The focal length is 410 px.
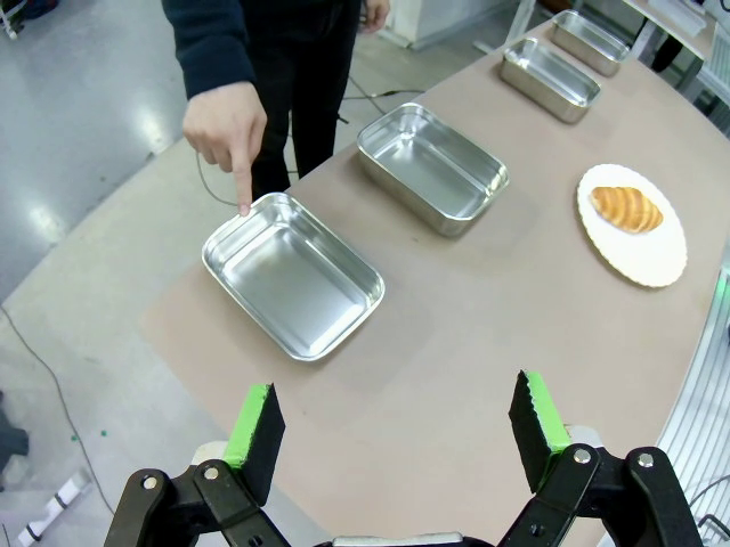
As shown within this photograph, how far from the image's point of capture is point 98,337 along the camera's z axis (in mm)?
1319

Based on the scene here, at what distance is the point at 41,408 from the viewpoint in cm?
117.7

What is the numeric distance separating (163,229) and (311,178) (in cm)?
121.3

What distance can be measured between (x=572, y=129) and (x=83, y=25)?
3.31 m

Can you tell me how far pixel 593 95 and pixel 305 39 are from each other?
58.3 cm

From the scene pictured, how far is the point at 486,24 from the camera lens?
222.2 cm

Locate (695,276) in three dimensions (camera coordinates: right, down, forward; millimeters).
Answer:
(551, -6, 535)

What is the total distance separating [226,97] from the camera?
414 millimetres

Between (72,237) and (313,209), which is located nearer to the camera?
(313,209)

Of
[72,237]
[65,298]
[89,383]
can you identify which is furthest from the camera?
[72,237]

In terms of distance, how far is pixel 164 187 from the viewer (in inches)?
62.61

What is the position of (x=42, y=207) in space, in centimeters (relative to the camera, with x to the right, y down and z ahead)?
(-152.2, -33.9, 151.3)

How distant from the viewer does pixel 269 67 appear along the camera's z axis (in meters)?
0.79

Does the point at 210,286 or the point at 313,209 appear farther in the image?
the point at 313,209

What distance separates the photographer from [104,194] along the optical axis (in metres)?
1.56

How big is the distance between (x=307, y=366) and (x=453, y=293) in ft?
0.63

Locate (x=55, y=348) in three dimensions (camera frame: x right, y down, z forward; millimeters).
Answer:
(-1209, 267, 1280)

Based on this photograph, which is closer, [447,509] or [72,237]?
[447,509]

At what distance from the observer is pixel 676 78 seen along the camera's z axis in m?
2.21

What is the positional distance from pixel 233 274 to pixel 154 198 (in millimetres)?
1355

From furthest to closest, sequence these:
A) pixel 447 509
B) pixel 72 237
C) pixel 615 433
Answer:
pixel 72 237
pixel 615 433
pixel 447 509

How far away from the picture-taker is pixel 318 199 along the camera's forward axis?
0.53 m

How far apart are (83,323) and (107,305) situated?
0.13 m
